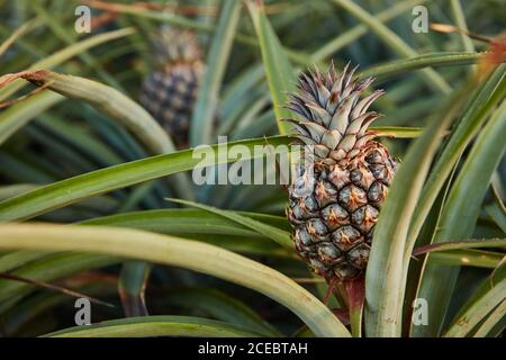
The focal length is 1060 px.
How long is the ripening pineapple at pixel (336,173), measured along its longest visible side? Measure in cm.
Roughly 24.7cm.
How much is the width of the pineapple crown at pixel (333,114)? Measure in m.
0.111m, roughly.
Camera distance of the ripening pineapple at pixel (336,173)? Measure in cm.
Maybe 122.4cm.
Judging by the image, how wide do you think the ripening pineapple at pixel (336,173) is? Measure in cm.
The ripening pineapple at pixel (336,173): about 11.3cm.
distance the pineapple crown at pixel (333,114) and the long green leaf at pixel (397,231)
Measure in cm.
The distance is about 17.6cm.
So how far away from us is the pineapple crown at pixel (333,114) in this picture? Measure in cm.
It's roughly 123.2cm from the lens.
